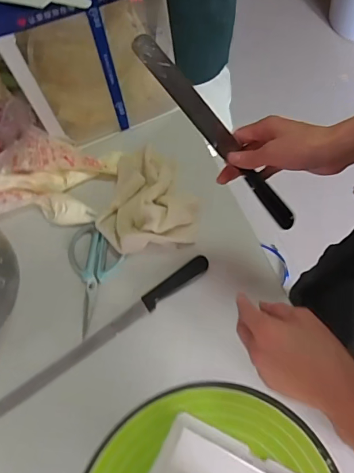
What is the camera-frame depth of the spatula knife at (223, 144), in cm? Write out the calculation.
Edges: (137, 36), (292, 227)
Actual size across the view ≈ 30.2 cm
Size in the image = sqrt((292 - 137)^2 + (227 - 36)^2) = 246 px
Focal length ≈ 410 px
Depth = focal length * actual size / size in the image = 410 * 30.2 / 246 = 50.3 cm
